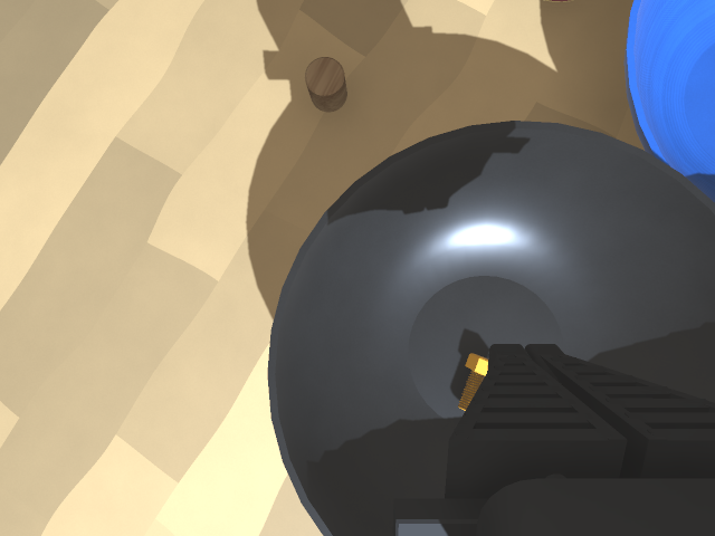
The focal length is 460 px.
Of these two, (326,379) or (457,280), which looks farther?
(457,280)

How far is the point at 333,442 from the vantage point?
0.205 meters

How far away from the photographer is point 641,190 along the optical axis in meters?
0.190

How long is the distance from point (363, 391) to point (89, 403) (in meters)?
0.146

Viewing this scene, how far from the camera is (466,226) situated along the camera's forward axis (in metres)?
0.227

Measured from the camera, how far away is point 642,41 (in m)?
0.217

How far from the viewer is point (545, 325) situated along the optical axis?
231 mm

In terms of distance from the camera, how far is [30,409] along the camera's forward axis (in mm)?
244

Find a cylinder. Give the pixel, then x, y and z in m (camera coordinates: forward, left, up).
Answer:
[326, 84], at (0.225, 0.015, 0.090)

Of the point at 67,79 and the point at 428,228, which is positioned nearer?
the point at 428,228

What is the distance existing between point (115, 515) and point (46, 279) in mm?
130

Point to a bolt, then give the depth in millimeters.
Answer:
(474, 377), 223 millimeters

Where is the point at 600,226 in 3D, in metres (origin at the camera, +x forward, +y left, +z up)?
(0.212, -0.112, 0.019)

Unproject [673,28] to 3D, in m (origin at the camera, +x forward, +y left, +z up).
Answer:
(0.230, -0.158, 0.120)

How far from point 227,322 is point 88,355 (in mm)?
77

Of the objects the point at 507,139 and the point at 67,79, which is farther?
the point at 67,79

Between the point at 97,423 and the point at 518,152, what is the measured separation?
0.248 m

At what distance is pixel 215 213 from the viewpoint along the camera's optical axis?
0.808ft

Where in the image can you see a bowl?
(468, 285)

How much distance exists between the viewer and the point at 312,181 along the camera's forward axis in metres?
0.245
